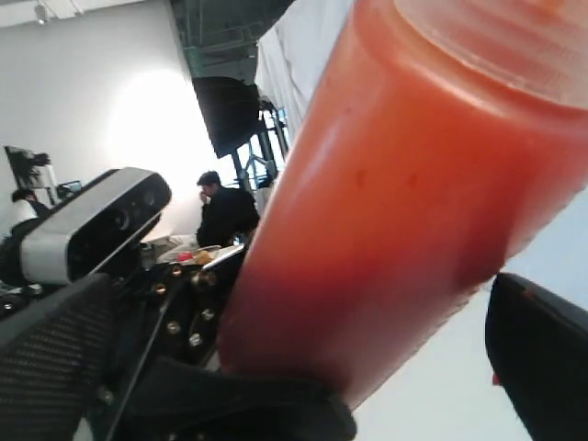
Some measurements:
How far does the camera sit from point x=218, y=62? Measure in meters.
3.438 meters
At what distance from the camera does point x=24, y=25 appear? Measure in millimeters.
2891 millimeters
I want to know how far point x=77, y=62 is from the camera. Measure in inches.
116.7 inches
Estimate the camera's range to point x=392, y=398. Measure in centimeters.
69.3 centimeters
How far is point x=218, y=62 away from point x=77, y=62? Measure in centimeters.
96.6 centimeters
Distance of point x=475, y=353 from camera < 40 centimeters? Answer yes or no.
no
